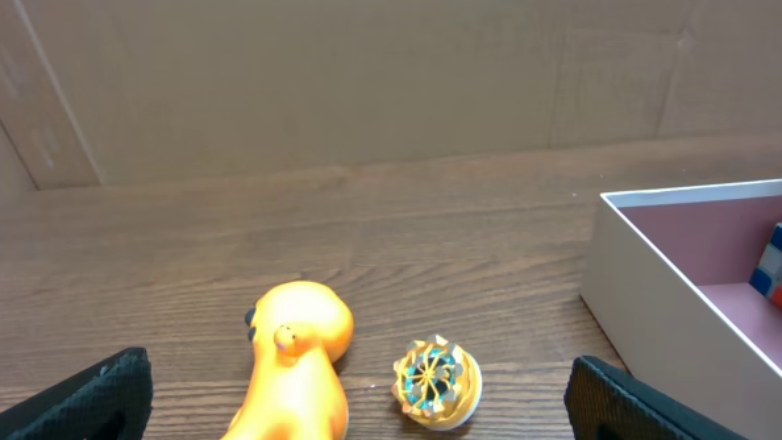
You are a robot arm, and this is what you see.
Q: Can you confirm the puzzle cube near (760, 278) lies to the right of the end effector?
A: Yes
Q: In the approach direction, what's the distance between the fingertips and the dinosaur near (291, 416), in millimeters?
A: 70 millimeters
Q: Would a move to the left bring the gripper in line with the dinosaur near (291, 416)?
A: Yes
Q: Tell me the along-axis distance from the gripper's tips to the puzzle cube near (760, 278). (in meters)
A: 0.20 meters
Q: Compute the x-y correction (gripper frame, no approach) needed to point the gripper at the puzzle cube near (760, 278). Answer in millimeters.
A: Right by 302 millimeters and down by 110 millimeters
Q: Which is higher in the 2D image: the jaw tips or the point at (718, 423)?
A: The jaw tips
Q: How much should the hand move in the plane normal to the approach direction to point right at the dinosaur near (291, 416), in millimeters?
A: Left by 33 millimeters and down by 102 millimeters
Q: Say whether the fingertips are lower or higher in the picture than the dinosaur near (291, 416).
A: Higher
